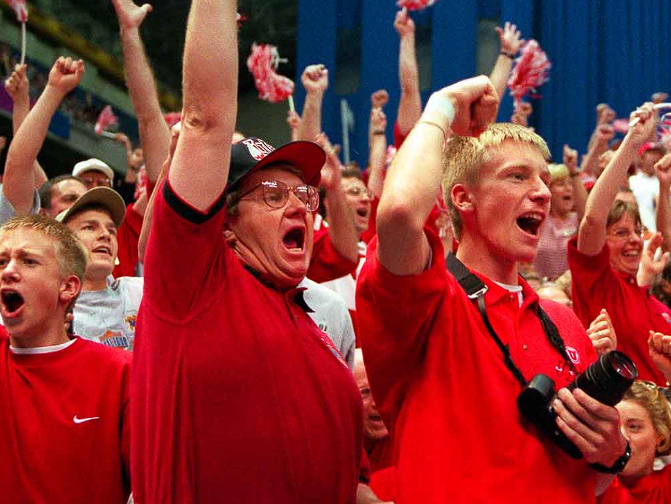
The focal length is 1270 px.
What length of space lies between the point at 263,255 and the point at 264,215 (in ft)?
0.29

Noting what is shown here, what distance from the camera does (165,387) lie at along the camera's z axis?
8.56 feet

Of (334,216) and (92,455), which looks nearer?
(92,455)

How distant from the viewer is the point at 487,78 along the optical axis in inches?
101

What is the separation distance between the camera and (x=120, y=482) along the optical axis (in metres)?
3.30

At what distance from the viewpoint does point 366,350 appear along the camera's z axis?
8.19ft

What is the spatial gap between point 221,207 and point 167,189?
11 cm

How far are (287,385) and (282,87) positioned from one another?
16.8 ft

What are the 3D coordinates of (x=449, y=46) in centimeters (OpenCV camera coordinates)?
(129, -232, 1440)

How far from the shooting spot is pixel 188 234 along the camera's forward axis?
2486 millimetres

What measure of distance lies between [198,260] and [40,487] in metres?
1.03

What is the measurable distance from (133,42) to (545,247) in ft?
10.4

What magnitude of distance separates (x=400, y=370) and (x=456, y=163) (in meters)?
0.55

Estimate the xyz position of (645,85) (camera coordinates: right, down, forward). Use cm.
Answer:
(337, -182, 1365)

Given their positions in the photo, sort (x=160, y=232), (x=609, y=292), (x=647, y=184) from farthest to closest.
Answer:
(x=647, y=184)
(x=609, y=292)
(x=160, y=232)

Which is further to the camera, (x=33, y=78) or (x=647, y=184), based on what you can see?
(x=33, y=78)

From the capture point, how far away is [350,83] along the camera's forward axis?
51.3 feet

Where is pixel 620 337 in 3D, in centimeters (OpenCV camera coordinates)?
(106, 32, 463)

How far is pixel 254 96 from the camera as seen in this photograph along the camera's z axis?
84.1 ft

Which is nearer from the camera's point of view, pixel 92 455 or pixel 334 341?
pixel 92 455

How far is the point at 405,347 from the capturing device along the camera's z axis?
249 cm

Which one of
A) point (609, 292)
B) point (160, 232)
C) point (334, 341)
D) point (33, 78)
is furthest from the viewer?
point (33, 78)

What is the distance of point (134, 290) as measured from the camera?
4935 millimetres
